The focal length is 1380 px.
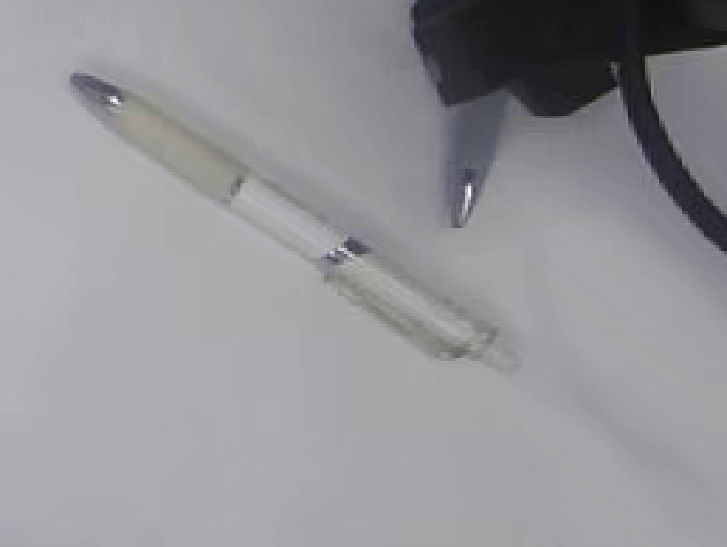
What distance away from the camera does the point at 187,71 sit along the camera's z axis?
1.275 feet

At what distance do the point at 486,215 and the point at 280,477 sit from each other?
0.096m

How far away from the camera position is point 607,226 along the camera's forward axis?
418 mm

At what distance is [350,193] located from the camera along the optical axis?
1.304 ft

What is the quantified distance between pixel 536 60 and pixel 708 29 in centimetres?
5.7

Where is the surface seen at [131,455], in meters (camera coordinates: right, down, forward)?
(-0.062, 0.049, 0.369)

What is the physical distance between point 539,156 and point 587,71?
0.063 m

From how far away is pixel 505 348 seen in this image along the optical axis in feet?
1.326

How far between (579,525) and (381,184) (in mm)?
111

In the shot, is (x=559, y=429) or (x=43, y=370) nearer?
(x=43, y=370)

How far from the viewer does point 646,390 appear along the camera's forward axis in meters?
0.414

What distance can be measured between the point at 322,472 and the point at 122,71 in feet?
0.408

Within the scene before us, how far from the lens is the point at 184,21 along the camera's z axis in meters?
0.391

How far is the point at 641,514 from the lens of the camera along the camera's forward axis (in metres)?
0.408

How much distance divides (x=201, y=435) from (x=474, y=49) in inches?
4.88

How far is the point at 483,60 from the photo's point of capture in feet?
1.190

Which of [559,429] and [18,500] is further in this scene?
[559,429]

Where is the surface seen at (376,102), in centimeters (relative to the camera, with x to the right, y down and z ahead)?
(0.3, -4.9, 40.3)

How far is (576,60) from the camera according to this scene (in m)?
0.338

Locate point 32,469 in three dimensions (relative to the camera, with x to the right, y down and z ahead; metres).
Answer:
(-0.088, 0.052, 0.361)

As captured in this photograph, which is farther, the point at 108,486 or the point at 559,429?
the point at 559,429
